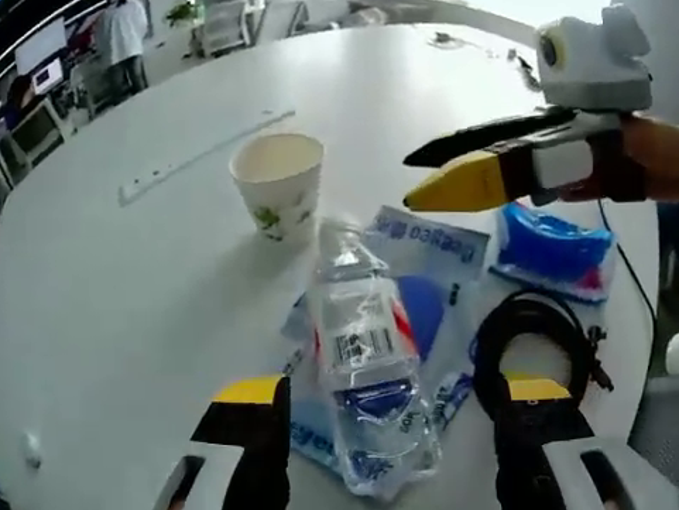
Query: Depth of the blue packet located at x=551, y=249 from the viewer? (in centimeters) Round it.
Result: 22
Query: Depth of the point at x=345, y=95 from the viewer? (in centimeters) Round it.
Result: 47
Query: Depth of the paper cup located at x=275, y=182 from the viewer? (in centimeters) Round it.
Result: 20
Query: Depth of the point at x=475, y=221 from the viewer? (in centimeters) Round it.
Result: 28
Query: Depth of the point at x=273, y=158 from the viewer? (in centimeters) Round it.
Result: 23
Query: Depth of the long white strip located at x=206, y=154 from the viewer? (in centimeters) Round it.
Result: 37
